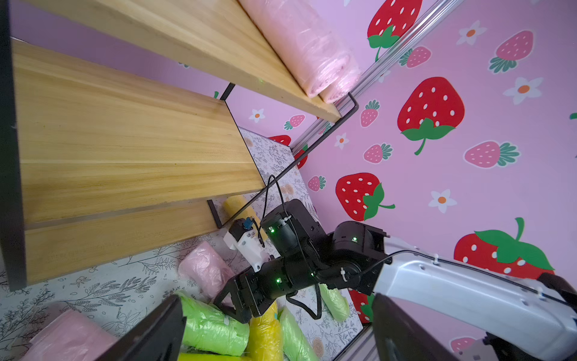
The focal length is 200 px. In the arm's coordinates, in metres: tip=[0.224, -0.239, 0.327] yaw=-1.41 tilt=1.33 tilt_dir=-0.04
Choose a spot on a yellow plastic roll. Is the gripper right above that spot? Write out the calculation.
Yellow plastic roll: at (265, 337)
Going straight down, the gripper lands at: (173, 347)
Offset right in the image: about 0.193 m
Offset up in the image: about 0.048 m
Image right, in the arm's axes = (cos(yaw), sin(yaw)) = (cos(-1.41), sin(-1.41)) = (0.160, -0.987)
Image up, in the arm's axes = (-sin(yaw), cos(yaw)) = (0.987, 0.160)
Move = offset right * image right + offset up * image up = 0.193 * (0.160, -0.987) + 0.048 * (0.987, 0.160) = (0.078, -0.183) m
New position = tip + move = (0.224, -0.239) + (0.078, -0.183) = (0.302, -0.422) m
Length of the move = sqrt(0.078^2 + (-0.183)^2) = 0.199 m
Lined up (within 0.02 m)? 0.199 >= 0.02, so no
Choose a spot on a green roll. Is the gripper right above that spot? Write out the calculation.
Green roll: at (215, 332)
Going straight down, the gripper lands at: (173, 347)
Offset right in the image: about 0.091 m
Offset up in the image: about 0.040 m
Image right, in the arm's axes = (cos(yaw), sin(yaw)) = (cos(-1.41), sin(-1.41)) = (0.160, -0.987)
Image up, in the arm's axes = (-sin(yaw), cos(yaw)) = (0.987, 0.160)
Move = offset right * image right + offset up * image up = 0.091 * (0.160, -0.987) + 0.040 * (0.987, 0.160) = (0.054, -0.083) m
New position = tip + move = (0.224, -0.239) + (0.054, -0.083) = (0.278, -0.322) m
Length of the move = sqrt(0.054^2 + (-0.083)^2) = 0.099 m
Lined up (within 0.02 m)? 0.099 >= 0.02, so no
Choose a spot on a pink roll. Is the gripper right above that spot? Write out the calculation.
Pink roll: at (301, 38)
Going straight down, the gripper lands at: (173, 347)
Offset right in the image: about -0.026 m (measured in the arm's xy plane; from this camera angle, the point appears right of the landing spot)
Offset up in the image: about 0.196 m
Image right, in the arm's axes = (cos(yaw), sin(yaw)) = (cos(-1.41), sin(-1.41)) = (0.160, -0.987)
Image up, in the arm's axes = (-sin(yaw), cos(yaw)) = (0.987, 0.160)
Move = offset right * image right + offset up * image up = -0.026 * (0.160, -0.987) + 0.196 * (0.987, 0.160) = (0.189, 0.057) m
New position = tip + move = (0.224, -0.239) + (0.189, 0.057) = (0.413, -0.182) m
Length of the move = sqrt(0.189^2 + 0.057^2) = 0.197 m
Lined up (within 0.02 m)? 0.197 >= 0.02, so no
